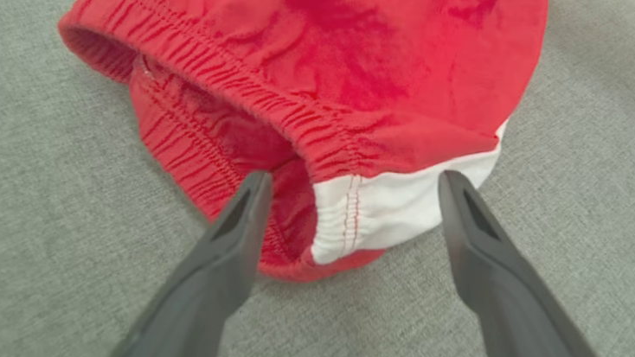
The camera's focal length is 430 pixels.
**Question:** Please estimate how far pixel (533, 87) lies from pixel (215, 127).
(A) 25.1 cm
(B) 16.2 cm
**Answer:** B

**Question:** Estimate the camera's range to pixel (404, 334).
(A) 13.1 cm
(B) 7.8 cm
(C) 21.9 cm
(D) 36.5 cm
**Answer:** A

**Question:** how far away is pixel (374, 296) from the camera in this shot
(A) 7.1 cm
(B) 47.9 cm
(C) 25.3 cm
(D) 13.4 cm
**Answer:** D

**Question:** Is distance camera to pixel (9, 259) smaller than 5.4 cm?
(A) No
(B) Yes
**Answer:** A

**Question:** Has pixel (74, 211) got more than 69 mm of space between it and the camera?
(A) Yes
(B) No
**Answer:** A

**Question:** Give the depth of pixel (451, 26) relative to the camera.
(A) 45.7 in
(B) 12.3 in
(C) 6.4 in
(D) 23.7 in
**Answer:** C

